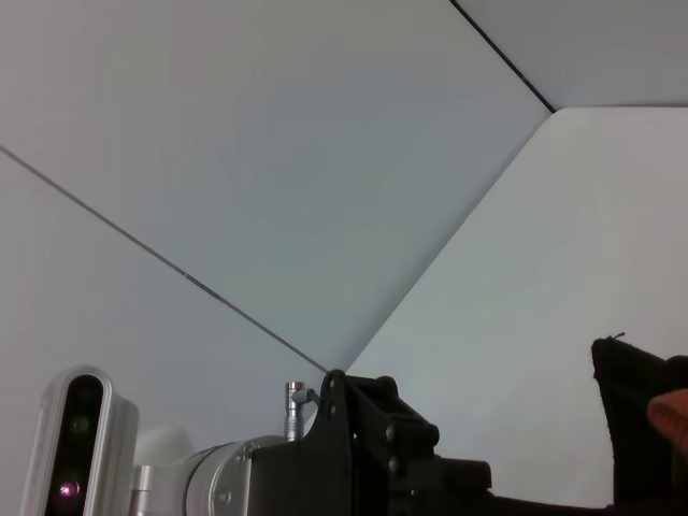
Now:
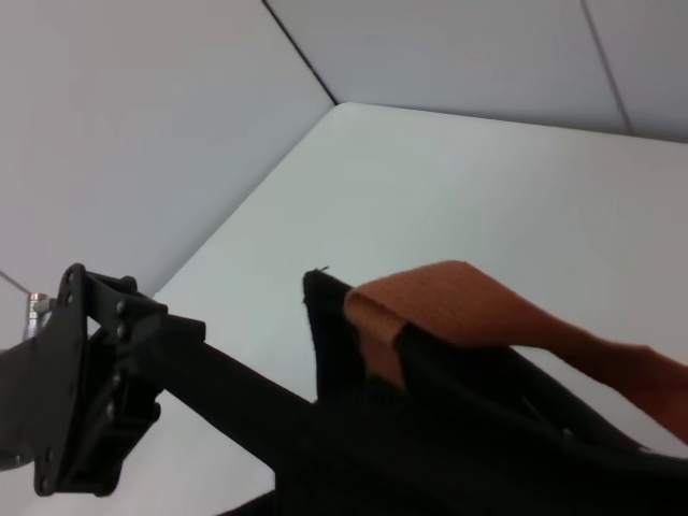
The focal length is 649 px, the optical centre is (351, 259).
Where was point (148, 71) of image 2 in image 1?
[363, 108]
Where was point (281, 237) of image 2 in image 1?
[508, 262]
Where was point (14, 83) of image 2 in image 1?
[247, 139]
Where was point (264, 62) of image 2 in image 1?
[476, 80]
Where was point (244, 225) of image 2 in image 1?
[466, 251]
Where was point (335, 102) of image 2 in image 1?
[552, 109]
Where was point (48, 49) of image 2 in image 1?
[274, 103]
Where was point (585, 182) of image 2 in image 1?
out of view
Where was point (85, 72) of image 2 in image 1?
[307, 119]
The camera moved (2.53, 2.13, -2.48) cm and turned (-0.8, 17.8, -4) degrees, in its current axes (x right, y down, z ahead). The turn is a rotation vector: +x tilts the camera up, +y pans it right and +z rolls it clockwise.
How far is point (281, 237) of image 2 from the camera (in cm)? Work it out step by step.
Match in image 1: (508, 262)
Lens distortion: small
Corrected for the turn = (508, 262) rotated by (0.8, -17.8, 4) degrees = (303, 257)
Parallax in x = 303 - 281 = 22 px
Pixels from centre = 303 - 351 = -48 px
Depth = (focal length * move right - pixels from centre * move ahead) / parallax = (649 * 2.53 - (-48) * (-2.48)) / 22 = (1641.97 - 119.04) / 22 = 1522.93 / 22 = 69.2 cm
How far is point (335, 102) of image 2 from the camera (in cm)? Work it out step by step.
Match in image 1: (552, 109)
Lens distortion: small
Corrected for the turn = (552, 109) rotated by (0.8, -17.8, 4) degrees = (354, 114)
Parallax in x = 354 - 335 = 19 px
Pixels from centre = 354 - 351 = 3 px
Depth = (focal length * move right - pixels from centre * move ahead) / parallax = (649 * 2.53 - 3 * (-2.48)) / 19 = (1641.97 - (-7.44)) / 19 = 1649.41 / 19 = 86.8 cm
